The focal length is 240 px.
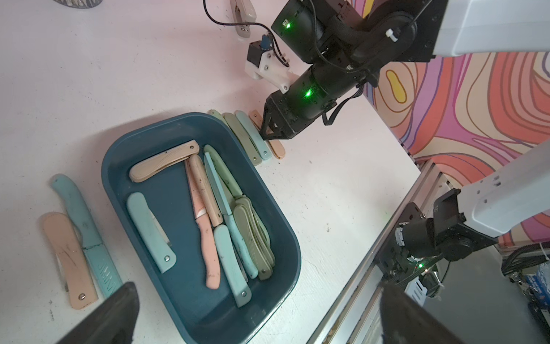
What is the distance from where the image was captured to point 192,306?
0.921 ft

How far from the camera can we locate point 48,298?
8.74 inches

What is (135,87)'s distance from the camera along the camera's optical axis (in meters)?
0.345

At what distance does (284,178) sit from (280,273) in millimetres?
151

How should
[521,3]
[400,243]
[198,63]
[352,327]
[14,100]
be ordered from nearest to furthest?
1. [521,3]
2. [14,100]
3. [352,327]
4. [198,63]
5. [400,243]

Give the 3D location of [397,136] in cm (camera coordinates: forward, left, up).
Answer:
(72.4, -34.7, 9.6)

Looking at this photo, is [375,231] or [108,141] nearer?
[108,141]

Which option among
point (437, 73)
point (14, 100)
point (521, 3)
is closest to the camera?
point (521, 3)

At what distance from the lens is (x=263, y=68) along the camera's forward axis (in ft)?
1.150

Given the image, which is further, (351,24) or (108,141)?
(108,141)

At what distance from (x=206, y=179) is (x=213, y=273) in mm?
115

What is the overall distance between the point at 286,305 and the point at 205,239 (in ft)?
0.467

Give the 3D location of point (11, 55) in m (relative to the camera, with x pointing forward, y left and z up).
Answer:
(0.276, 0.338, 0.140)

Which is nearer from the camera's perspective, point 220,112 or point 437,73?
point 220,112

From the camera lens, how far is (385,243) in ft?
1.556

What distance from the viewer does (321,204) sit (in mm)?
440

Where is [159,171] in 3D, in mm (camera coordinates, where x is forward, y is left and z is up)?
(311, 154, 1)

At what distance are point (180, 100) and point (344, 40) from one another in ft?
0.845

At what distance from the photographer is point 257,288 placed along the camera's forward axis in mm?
319

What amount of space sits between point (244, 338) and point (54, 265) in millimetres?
203

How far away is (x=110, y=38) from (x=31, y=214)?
0.881 ft

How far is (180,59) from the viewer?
0.407 m

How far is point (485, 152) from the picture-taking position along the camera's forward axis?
0.610 m
